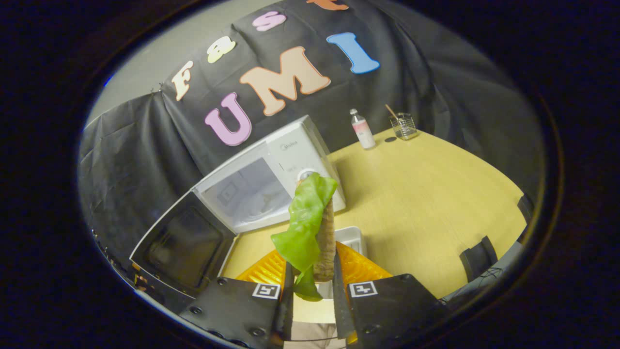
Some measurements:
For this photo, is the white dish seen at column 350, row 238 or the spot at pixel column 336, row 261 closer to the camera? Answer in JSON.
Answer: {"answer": "spot at pixel column 336, row 261"}
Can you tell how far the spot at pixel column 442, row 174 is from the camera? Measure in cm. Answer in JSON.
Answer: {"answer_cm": 28.5}
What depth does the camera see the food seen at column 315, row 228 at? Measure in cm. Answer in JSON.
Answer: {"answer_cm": 10.4}
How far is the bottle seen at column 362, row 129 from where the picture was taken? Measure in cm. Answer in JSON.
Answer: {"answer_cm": 54.8}
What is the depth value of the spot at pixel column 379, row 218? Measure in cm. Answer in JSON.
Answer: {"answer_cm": 29.5}
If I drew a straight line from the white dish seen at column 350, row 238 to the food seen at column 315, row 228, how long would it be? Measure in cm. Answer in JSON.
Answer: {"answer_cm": 20.5}
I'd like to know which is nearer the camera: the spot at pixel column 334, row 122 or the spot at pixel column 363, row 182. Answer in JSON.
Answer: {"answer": "spot at pixel column 363, row 182"}
